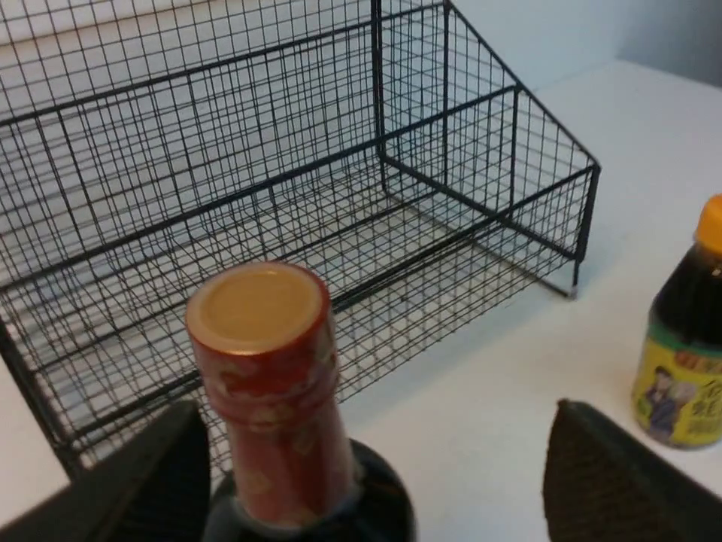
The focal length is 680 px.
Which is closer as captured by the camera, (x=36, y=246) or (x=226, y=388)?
(x=226, y=388)

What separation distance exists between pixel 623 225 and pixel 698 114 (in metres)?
0.271

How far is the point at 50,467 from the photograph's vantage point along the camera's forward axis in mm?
445

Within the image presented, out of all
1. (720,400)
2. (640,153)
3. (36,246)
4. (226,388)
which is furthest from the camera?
(640,153)

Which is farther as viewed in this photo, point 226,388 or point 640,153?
point 640,153

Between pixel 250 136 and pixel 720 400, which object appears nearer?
pixel 720 400

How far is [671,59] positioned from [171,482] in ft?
3.479

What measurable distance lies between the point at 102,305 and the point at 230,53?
23.8cm

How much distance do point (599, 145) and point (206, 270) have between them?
43.8cm

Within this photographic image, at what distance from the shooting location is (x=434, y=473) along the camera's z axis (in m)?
0.400

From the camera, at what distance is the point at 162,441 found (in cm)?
9.7

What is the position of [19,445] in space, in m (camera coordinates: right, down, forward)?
(-0.232, 0.118, 0.463)

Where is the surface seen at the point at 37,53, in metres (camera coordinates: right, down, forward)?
(-0.234, -0.157, 0.498)

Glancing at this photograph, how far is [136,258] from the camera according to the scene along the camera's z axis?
593 millimetres

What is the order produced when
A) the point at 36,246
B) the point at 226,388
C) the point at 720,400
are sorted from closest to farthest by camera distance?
1. the point at 226,388
2. the point at 720,400
3. the point at 36,246

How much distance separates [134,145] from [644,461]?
0.531 meters

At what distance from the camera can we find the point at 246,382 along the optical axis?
5.51 inches

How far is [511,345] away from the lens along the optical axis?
487 millimetres

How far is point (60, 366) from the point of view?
1.650 feet

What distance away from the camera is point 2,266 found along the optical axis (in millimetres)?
523

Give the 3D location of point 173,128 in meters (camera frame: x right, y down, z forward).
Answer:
(-0.157, -0.119, 0.570)

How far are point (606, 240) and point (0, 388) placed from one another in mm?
500

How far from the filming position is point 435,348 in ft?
1.607
